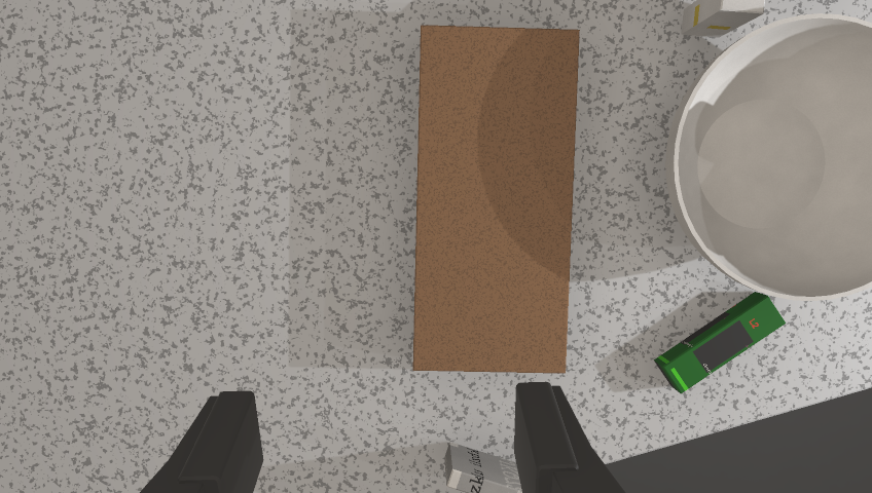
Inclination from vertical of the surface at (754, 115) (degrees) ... 90
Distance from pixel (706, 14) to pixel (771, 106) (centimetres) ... 8.4
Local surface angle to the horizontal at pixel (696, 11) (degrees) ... 90
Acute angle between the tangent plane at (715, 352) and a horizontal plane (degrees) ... 0
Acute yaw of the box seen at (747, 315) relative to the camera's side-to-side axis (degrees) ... 35
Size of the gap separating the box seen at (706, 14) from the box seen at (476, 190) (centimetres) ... 7.4
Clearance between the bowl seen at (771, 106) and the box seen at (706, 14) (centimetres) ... 0.7
